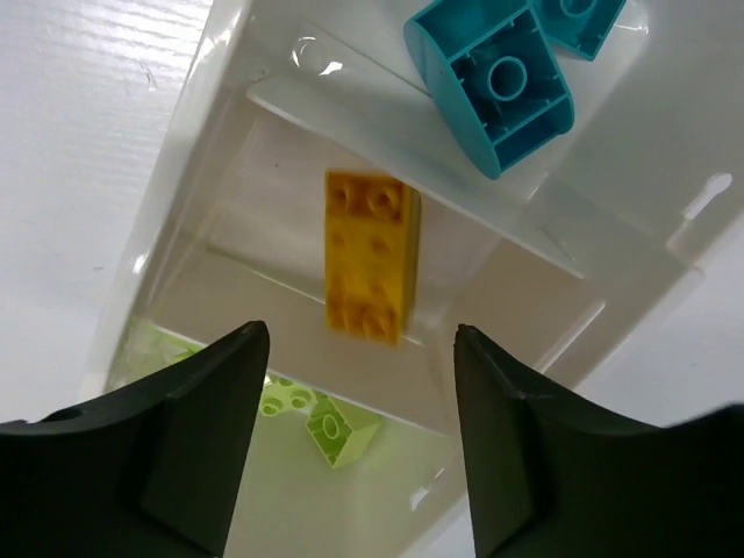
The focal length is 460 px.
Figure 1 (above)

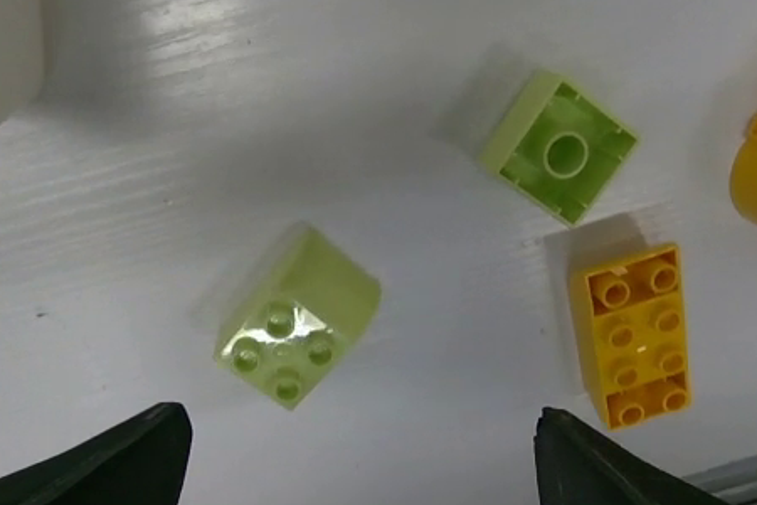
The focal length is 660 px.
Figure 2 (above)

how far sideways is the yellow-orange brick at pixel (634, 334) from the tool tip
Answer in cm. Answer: right: 8.9 cm
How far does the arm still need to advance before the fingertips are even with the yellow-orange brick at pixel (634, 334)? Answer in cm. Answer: 5.8 cm
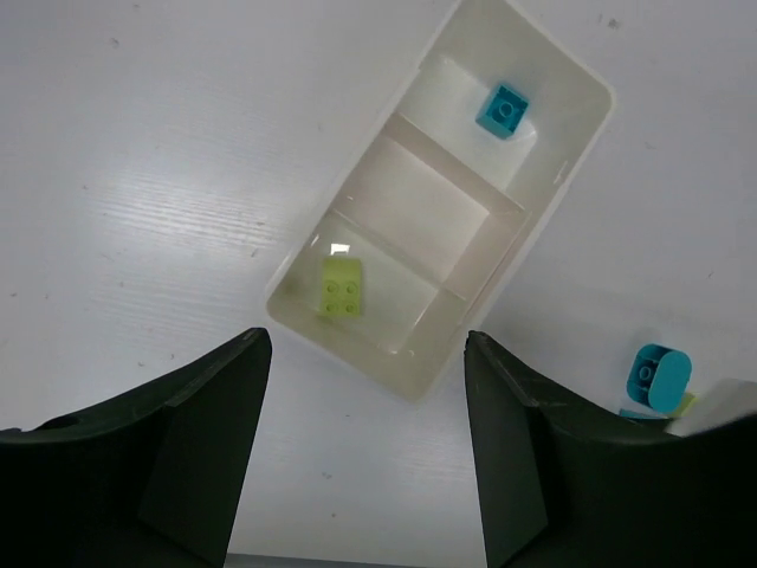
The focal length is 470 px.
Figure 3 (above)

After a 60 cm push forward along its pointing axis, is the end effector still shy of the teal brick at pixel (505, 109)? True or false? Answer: false
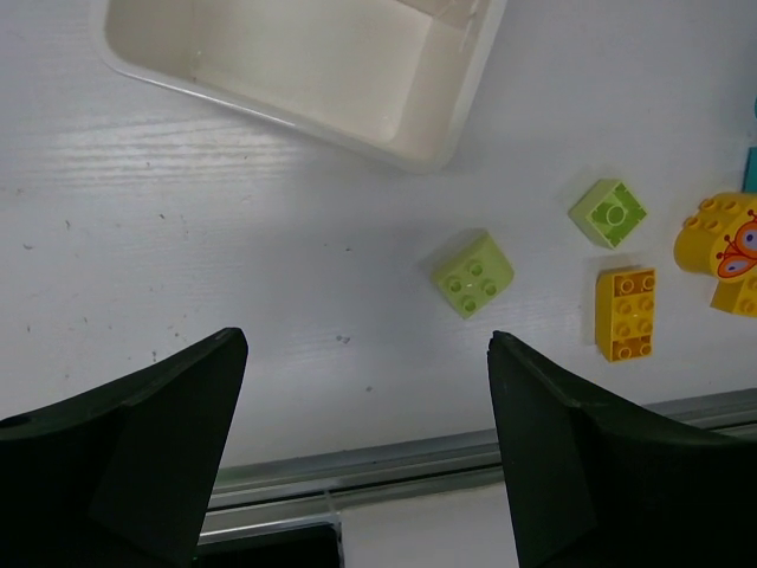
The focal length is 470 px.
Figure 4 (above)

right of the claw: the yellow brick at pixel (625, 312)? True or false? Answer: true
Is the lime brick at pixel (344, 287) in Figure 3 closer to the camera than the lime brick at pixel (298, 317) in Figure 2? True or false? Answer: false
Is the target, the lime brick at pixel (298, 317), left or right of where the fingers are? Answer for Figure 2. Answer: left
